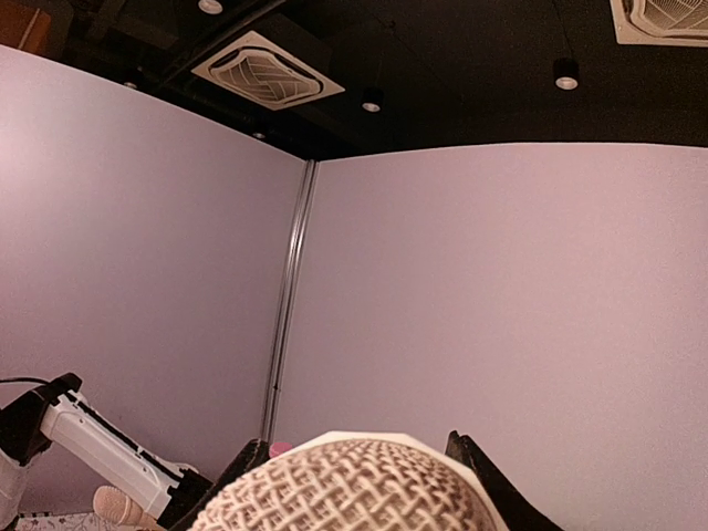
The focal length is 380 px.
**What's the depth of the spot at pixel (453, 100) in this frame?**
About 3572 mm.

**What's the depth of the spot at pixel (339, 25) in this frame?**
About 2748 mm.

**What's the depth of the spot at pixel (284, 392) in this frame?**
About 1014 mm.

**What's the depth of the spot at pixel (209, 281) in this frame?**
About 871 mm.

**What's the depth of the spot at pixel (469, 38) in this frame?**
About 2618 mm.

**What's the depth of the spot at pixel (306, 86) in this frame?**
About 2762 mm.

